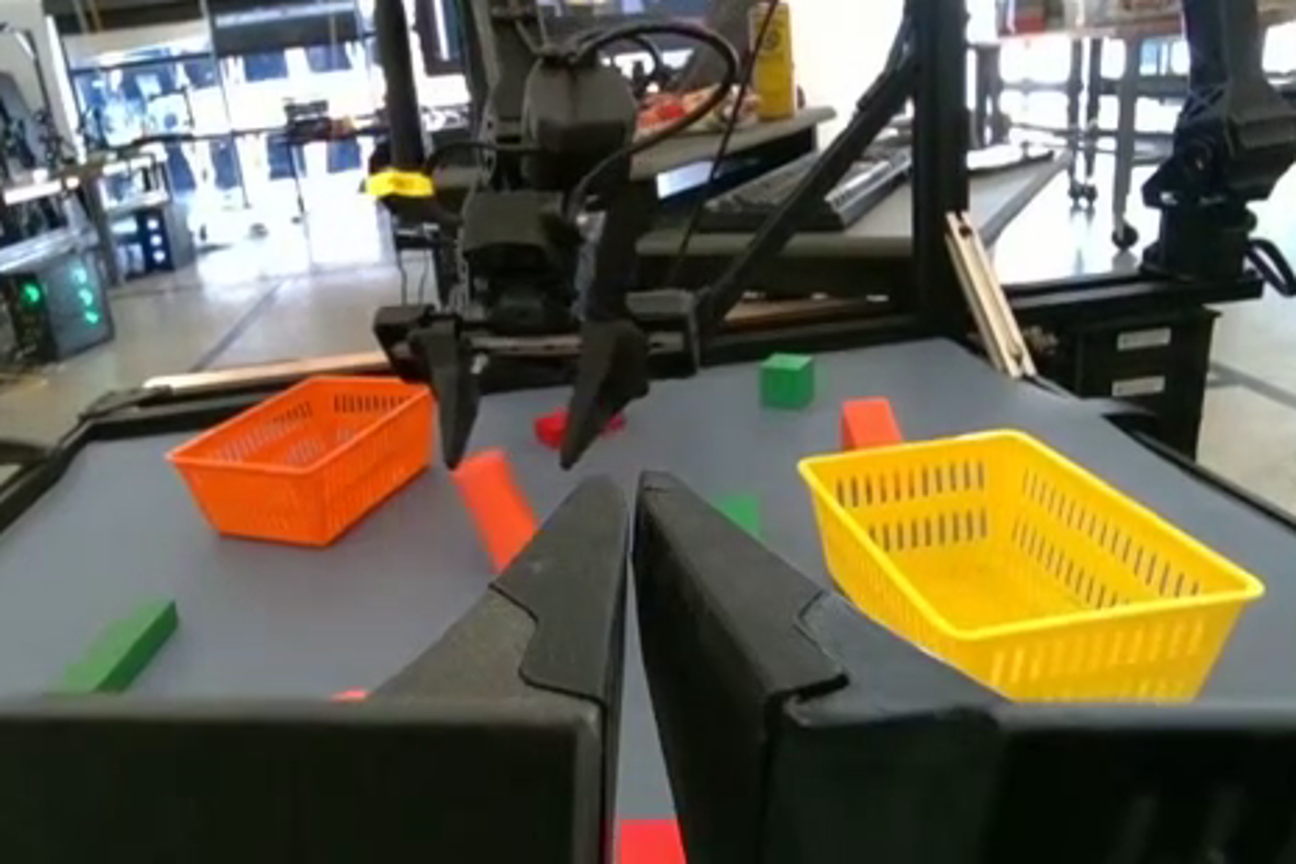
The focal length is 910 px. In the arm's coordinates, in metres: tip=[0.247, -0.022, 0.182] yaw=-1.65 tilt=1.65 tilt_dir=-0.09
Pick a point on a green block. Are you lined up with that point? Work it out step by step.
Green block: pixel (126, 645)
Where the gripper would land if lowered vertically: below the picture
Offset right in the picture ~ -0.232 m
Offset up in the picture ~ 0.280 m
Picture right, in the arm's axes = (cos(yaw), sin(yaw)) = (cos(-1.65), sin(-1.65)) = (-0.079, -0.997)
Picture up, in the arm's axes = (-sin(yaw), cos(yaw)) = (0.997, -0.079)
Move = offset right * picture right + offset up * picture up = -0.232 * (-0.079, -0.997) + 0.280 * (0.997, -0.079) = (0.297, 0.209) m
New position = tip + move = (0.247, -0.022) + (0.297, 0.209) = (0.544, 0.187) m
Length of the move = sqrt(0.297**2 + 0.209**2) = 0.363 m
Lined up (within 0.02 m)? 0.363 >= 0.02, so no
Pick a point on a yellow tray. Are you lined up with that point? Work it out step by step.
Yellow tray: pixel (993, 553)
Where the gripper would land if lowered vertically: below the picture
Offset right in the picture ~ 0.187 m
Offset up in the picture ~ 0.297 m
Picture right, in the arm's axes = (cos(yaw), sin(yaw)) = (cos(-1.65), sin(-1.65)) = (-0.079, -0.997)
Picture up, in the arm's axes = (-sin(yaw), cos(yaw)) = (0.997, -0.079)
Move = offset right * picture right + offset up * picture up = 0.187 * (-0.079, -0.997) + 0.297 * (0.997, -0.079) = (0.281, -0.210) m
New position = tip + move = (0.247, -0.022) + (0.281, -0.210) = (0.528, -0.232) m
Length of the move = sqrt(0.281**2 + (-0.210)**2) = 0.351 m
Lined up (within 0.02 m)? 0.351 >= 0.02, so no
